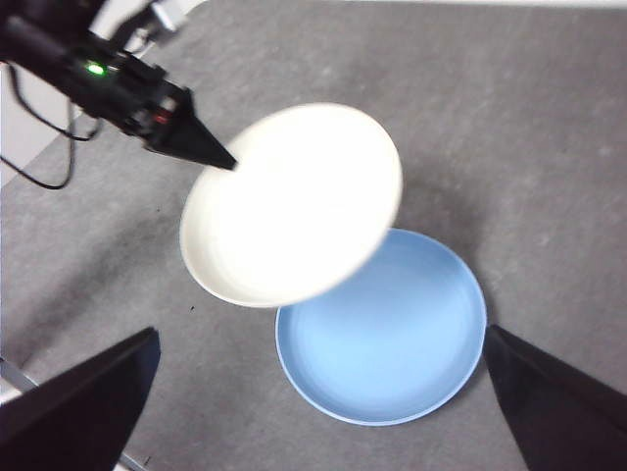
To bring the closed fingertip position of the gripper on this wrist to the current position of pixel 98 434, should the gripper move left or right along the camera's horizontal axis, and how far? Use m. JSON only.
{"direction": "left", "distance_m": 0.049}

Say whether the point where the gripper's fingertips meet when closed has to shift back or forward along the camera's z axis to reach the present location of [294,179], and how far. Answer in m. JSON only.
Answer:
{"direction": "forward", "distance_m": 0.277}

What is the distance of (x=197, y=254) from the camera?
378mm

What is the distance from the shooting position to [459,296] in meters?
0.428

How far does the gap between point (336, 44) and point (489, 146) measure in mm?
349

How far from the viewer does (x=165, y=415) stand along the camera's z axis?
44.0 centimetres

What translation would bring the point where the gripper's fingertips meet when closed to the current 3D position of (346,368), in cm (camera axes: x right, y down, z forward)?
(2.3, 9.8, 29.6)

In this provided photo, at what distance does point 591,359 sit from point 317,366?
0.239 metres

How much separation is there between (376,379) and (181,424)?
0.195 m

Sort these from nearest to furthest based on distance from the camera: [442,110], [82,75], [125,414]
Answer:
[125,414] < [82,75] < [442,110]

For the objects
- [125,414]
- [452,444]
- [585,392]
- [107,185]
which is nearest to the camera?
[585,392]

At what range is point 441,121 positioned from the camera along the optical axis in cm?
58.6

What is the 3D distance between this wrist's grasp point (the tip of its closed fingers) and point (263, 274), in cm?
24.6

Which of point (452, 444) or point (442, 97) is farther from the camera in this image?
point (442, 97)

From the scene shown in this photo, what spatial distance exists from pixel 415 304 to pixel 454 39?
451 mm

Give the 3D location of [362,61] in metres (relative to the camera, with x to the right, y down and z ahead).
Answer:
(0.066, -0.274, 0.704)

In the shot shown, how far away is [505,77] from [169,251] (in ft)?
1.654

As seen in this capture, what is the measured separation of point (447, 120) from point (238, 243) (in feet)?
1.140

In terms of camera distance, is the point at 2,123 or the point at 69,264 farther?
the point at 2,123

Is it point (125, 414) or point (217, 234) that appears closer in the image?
point (125, 414)

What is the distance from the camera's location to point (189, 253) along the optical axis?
0.375 m

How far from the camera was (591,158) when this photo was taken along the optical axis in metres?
0.494

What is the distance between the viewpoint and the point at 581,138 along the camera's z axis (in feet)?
1.683

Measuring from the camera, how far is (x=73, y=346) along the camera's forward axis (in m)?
0.516

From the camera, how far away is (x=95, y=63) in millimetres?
335

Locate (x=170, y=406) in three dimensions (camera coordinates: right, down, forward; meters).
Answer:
(-0.150, 0.173, 0.444)

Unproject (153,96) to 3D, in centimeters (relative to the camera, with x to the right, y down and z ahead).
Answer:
(-13.4, -10.9, 35.3)
